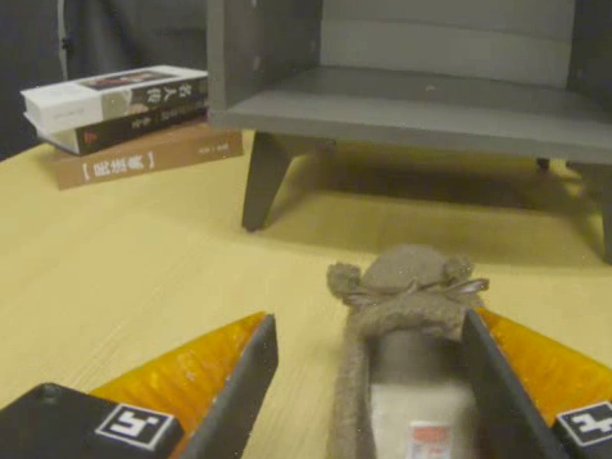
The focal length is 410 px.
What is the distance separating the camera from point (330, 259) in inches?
13.59

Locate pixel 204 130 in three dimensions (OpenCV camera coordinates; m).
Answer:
(-0.146, -0.155, 0.555)

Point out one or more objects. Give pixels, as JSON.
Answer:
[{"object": "tabletop", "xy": [13, 292]}, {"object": "brown slipper", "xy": [411, 408]}, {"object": "grey shoe cabinet", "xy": [443, 113]}]

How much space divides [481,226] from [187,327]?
0.951ft

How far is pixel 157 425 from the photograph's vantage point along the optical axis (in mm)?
79

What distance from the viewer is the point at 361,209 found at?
42.2 centimetres

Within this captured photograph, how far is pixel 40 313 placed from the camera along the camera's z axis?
10.46 inches

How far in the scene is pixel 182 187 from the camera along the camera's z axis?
1.557ft

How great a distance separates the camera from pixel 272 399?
8.66 inches

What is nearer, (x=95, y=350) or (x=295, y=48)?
(x=95, y=350)

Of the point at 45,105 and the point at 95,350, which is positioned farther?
the point at 45,105

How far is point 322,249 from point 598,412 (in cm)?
29.7

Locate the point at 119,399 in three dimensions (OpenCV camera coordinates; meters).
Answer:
(-0.051, 0.055, 0.095)

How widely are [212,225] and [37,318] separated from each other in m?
0.202

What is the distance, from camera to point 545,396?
0.292 ft

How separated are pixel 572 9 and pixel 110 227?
63.9 cm

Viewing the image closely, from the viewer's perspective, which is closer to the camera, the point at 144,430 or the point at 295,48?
the point at 144,430

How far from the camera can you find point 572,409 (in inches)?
3.09
